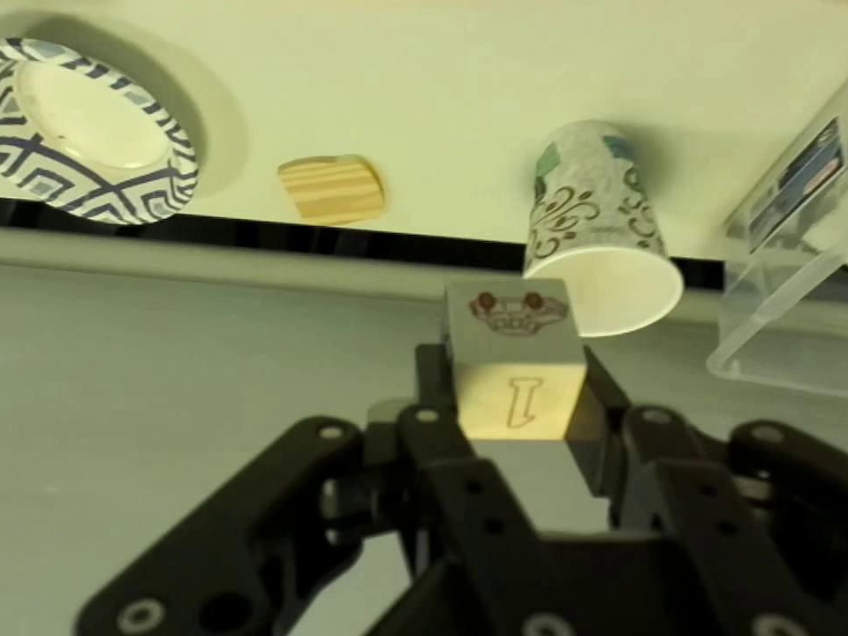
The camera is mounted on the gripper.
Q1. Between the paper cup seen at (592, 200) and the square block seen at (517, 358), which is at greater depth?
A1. The paper cup is deeper.

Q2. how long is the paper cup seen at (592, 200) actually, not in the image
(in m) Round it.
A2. Somewhere around 0.13m.

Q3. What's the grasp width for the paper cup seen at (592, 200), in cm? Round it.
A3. Best guess: 7cm.

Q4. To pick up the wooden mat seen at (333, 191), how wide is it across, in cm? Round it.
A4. My estimate is 7cm.

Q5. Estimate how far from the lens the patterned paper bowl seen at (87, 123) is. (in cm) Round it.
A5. Around 44cm.

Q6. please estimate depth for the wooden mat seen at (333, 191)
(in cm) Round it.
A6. It's about 47cm away.

